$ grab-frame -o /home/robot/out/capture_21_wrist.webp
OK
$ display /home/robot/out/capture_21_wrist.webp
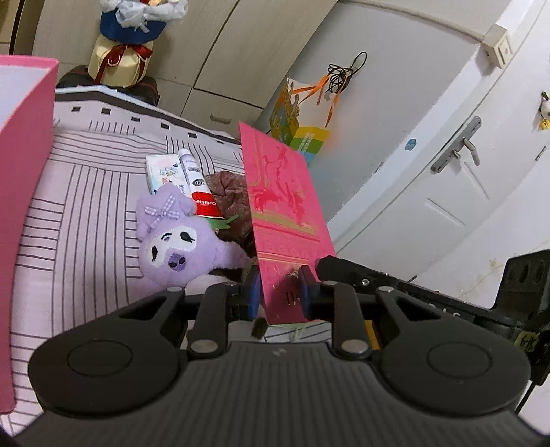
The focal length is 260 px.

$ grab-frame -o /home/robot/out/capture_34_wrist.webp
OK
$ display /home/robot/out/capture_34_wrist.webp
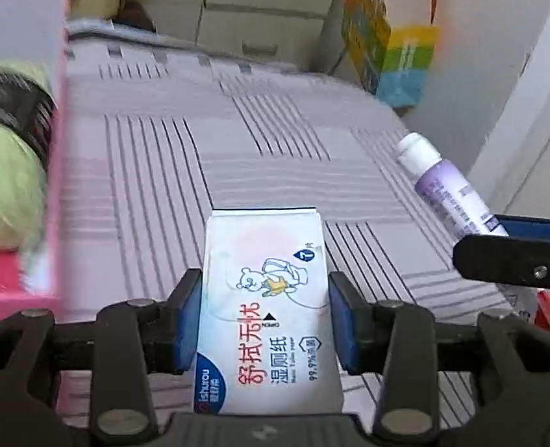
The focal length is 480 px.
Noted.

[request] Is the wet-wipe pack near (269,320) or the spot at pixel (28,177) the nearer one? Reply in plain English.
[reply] The wet-wipe pack near (269,320) is closer to the camera.
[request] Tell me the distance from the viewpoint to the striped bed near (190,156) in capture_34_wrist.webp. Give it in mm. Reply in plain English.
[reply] The striped bed near (190,156) in capture_34_wrist.webp sits about 400 mm away.
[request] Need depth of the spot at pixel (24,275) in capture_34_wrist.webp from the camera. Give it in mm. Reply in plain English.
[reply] 262 mm.
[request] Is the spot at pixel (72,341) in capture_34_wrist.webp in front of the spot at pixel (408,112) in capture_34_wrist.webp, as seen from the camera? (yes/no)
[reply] Yes.
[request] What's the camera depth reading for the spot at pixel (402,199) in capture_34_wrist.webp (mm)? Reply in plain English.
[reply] Somewhere near 445 mm.
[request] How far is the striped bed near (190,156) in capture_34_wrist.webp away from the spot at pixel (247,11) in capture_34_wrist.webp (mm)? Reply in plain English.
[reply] About 879 mm.
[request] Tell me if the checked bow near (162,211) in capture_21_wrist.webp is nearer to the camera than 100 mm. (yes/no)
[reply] No.
